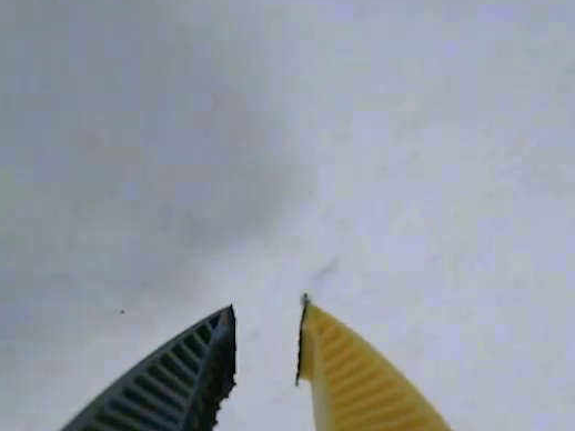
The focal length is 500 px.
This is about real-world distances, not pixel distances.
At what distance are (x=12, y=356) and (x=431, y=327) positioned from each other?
0.12 metres

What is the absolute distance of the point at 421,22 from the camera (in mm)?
160

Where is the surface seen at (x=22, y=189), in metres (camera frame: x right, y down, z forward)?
(-0.070, -0.007, 0.131)

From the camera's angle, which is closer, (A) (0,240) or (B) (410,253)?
(A) (0,240)

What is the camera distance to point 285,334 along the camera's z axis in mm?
148

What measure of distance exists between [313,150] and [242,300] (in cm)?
4.9

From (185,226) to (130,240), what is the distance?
16 mm

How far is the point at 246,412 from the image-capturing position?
14.5 cm

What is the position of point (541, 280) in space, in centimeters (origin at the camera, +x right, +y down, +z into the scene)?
(8.4, 2.2, 17.0)

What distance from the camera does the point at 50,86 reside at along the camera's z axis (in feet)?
0.43

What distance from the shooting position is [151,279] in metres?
0.14

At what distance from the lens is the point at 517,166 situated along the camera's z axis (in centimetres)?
16.8

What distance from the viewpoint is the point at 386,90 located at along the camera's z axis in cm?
15.7

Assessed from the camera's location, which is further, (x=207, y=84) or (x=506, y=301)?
(x=506, y=301)

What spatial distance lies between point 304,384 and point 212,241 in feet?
0.17

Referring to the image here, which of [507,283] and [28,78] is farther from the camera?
[507,283]

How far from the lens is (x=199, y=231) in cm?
14.2

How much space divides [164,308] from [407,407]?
0.07m

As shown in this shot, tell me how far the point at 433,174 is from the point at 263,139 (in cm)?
5.5

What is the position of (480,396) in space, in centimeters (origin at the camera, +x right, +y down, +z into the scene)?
(6.3, 5.9, 16.4)

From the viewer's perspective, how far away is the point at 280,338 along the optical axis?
5.81 inches
